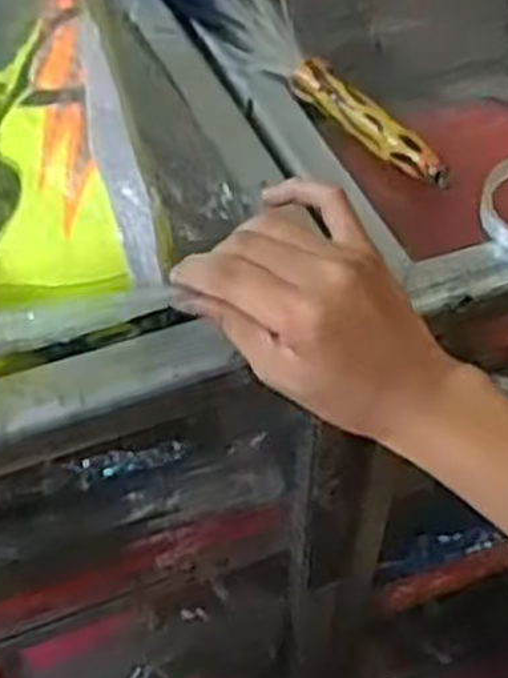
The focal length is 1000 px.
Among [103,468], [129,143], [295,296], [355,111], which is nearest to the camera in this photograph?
[295,296]

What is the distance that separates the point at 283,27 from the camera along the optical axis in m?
0.636

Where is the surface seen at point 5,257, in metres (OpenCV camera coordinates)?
(-0.110, -0.036, 0.449)

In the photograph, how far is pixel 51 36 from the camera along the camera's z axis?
1.696ft

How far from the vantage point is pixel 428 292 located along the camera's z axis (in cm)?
52.9

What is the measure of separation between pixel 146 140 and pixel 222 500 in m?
0.240

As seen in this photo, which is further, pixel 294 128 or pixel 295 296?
pixel 294 128

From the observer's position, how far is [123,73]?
0.492 m

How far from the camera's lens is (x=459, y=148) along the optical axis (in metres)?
0.900

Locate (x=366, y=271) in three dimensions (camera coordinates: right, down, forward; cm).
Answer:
(4.7, -2.8, 41.3)

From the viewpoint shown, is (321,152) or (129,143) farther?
(321,152)

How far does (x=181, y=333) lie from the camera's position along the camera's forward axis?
486 millimetres

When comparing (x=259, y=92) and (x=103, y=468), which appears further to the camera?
(x=259, y=92)

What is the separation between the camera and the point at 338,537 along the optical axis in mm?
645

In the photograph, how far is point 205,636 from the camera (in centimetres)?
73.4

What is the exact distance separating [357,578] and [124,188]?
391mm

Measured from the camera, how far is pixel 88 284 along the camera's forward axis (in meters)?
0.446

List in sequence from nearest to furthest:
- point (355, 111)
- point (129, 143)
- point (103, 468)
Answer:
point (129, 143) → point (103, 468) → point (355, 111)

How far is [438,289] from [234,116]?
16.2 cm

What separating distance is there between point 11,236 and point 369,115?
0.784 feet

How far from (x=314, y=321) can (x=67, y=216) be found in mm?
129

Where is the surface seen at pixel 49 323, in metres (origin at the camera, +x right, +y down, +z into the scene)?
(-0.086, -0.007, 0.426)

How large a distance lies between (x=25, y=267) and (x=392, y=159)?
0.235 metres
